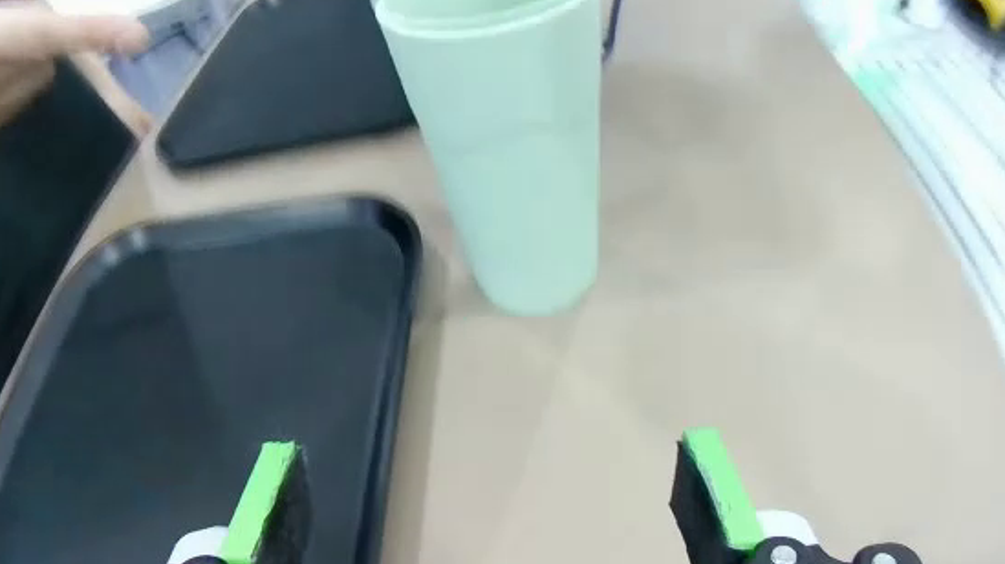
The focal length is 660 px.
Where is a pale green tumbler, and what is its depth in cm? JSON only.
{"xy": [489, 28], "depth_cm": 21.1}
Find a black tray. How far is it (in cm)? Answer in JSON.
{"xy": [205, 339], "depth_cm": 34.8}
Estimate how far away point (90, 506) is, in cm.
28.1
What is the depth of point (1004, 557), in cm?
19.4
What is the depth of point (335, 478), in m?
0.277
